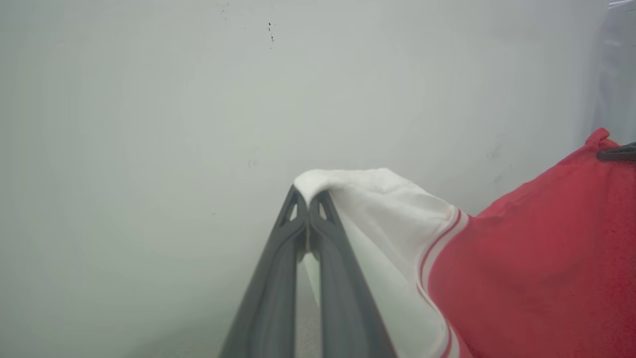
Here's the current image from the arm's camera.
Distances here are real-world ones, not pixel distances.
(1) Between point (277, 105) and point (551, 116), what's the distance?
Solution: 865 mm
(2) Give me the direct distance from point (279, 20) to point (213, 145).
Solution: 301 mm
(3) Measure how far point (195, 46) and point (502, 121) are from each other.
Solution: 824 mm
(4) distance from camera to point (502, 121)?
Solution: 704 mm
